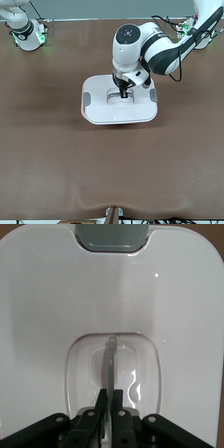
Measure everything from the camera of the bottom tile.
| estimated depth of the thin upright handle at x=111, y=368 | 176 mm |
| the surface at x=55, y=289 depth estimate | 211 mm |
| the thin upright handle at x=111, y=368 to the surface at x=14, y=324 straight line | 121 mm |
